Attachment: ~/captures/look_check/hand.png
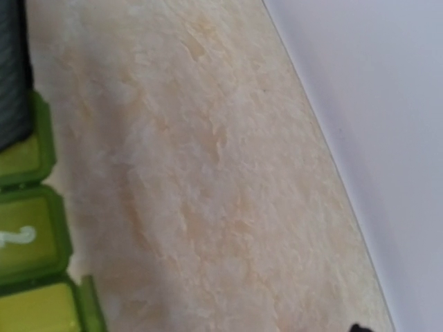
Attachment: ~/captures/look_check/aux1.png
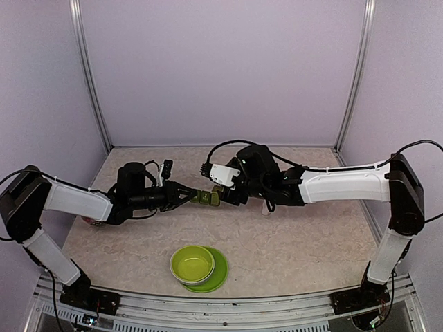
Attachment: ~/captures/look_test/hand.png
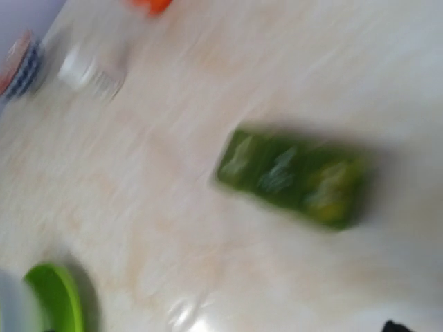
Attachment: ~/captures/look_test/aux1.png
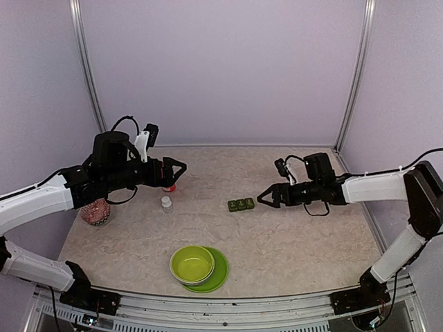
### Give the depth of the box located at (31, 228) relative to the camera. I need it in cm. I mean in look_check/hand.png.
9.7 cm

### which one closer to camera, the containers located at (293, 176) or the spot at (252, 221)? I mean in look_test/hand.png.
the containers located at (293, 176)

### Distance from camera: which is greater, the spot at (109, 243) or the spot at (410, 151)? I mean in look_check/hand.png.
the spot at (410, 151)

